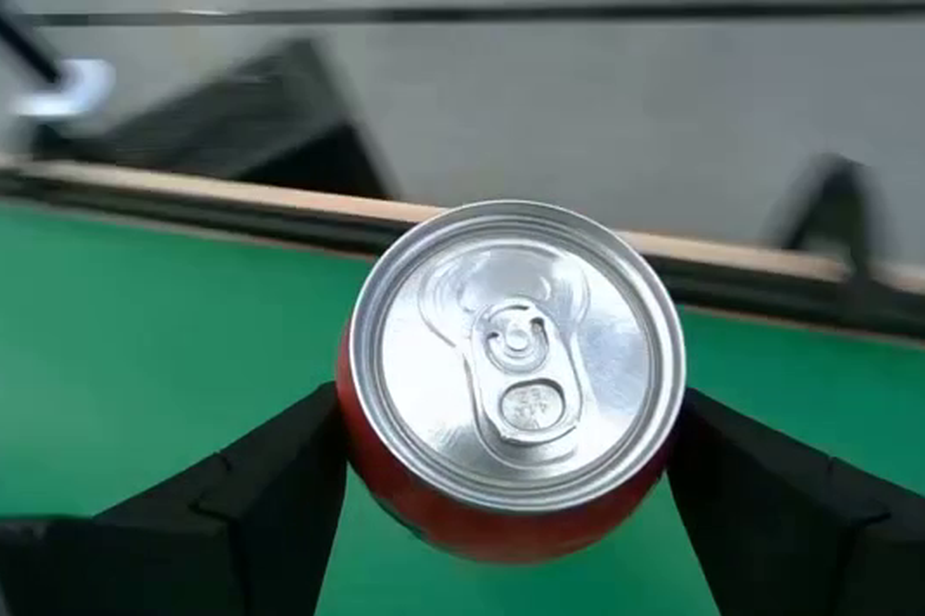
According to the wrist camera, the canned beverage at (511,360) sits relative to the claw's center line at 0.018m up.
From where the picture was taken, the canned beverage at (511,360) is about 0.088m away.
